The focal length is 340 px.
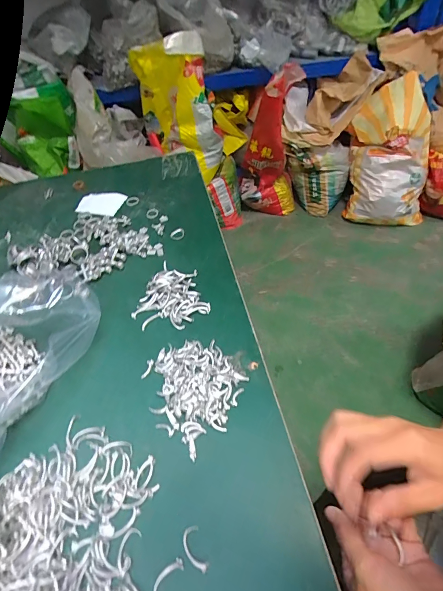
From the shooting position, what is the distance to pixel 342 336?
1.247 meters

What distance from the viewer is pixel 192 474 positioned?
29.9 centimetres

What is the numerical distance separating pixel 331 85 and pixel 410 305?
1047 mm

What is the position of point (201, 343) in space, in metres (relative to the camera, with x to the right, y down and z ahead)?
(-0.023, 0.054, 0.381)

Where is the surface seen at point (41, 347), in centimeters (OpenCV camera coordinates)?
(-20.6, 5.9, 39.0)

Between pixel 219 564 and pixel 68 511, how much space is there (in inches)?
5.12

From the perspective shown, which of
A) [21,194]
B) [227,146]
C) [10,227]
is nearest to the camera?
[10,227]

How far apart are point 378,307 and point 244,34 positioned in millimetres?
1245

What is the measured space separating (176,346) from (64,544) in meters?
0.193

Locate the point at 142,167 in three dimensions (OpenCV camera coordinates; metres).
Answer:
(-0.144, -0.234, 0.627)

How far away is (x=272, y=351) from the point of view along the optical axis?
4.044 feet

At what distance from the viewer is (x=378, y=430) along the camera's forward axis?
0.264 metres

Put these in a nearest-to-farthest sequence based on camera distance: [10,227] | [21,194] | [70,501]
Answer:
[70,501] < [10,227] < [21,194]

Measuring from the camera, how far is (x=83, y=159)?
4.349ft

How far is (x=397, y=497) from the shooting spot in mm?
249

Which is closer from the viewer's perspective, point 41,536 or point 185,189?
point 41,536

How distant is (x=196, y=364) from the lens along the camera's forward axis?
1.195 ft

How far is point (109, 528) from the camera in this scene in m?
0.276

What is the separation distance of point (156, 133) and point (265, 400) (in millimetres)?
1374

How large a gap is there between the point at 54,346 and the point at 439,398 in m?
1.050

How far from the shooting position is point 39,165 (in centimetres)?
130.0

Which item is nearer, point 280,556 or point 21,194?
point 280,556

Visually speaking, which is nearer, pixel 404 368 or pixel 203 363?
pixel 203 363
